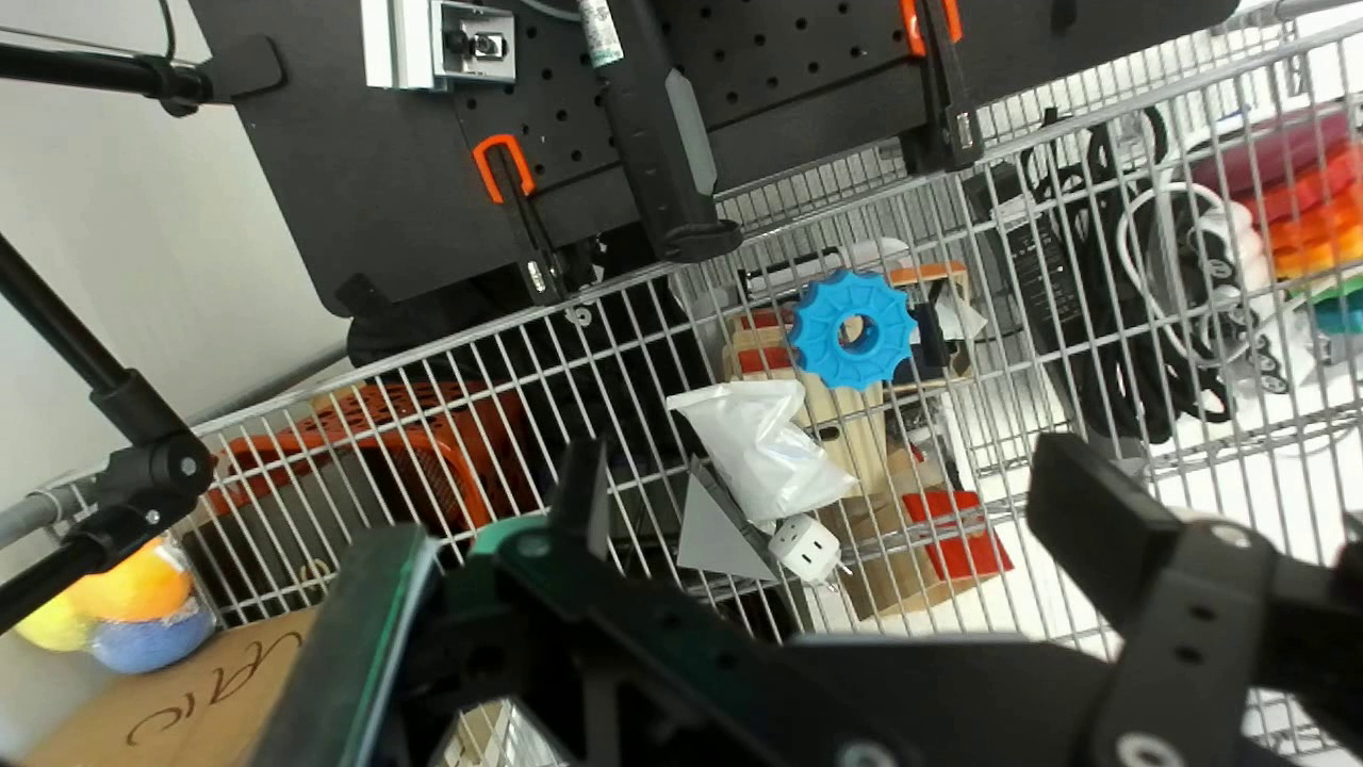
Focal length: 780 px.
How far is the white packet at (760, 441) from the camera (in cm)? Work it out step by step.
True size: about 11.3 cm
Edge pixels: (727, 383), (802, 512)
Apparent size = sqrt((802 - 727)^2 + (512 - 383)^2) = 149 px
Depth = focal length * true size / apparent size = 780 * 11.3 / 149 = 59.2 cm
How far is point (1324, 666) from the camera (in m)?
0.11
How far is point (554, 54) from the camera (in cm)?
50.5
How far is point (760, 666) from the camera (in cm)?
8.5
